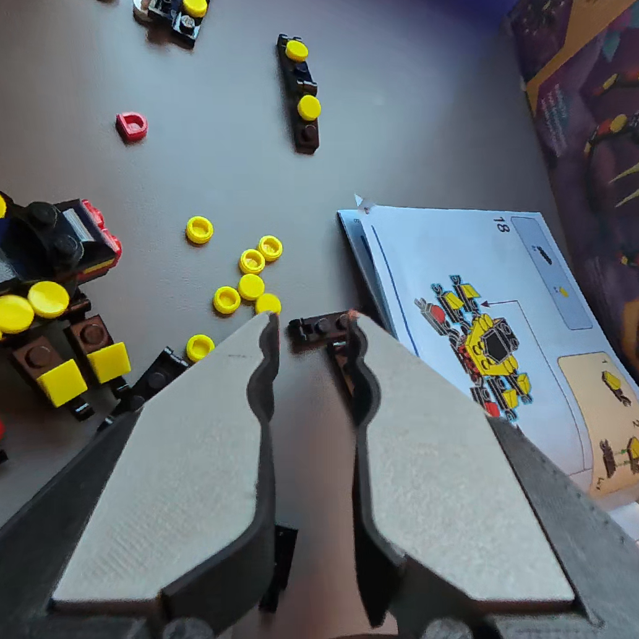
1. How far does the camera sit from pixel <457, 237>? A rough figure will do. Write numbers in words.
Nineteen centimetres
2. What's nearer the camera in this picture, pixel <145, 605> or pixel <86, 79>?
Pixel <145, 605>
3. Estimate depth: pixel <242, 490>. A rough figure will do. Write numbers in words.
Eight centimetres
